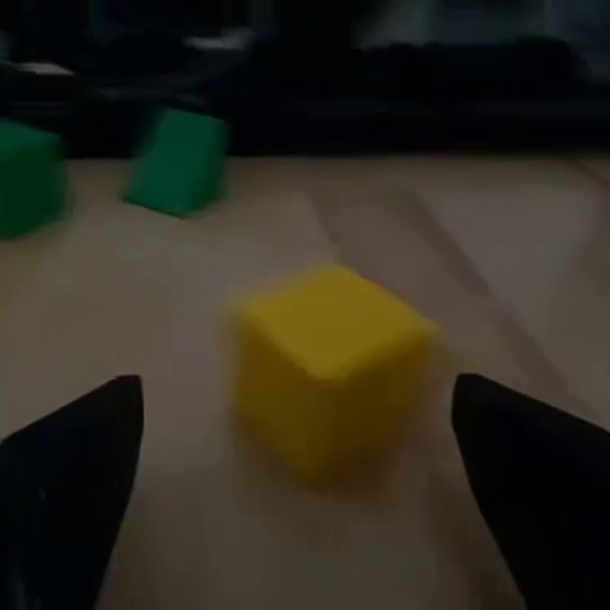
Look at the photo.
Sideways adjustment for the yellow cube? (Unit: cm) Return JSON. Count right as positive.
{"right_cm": 0.5}

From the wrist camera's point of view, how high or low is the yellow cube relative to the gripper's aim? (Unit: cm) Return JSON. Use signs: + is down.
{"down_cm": -1.4}

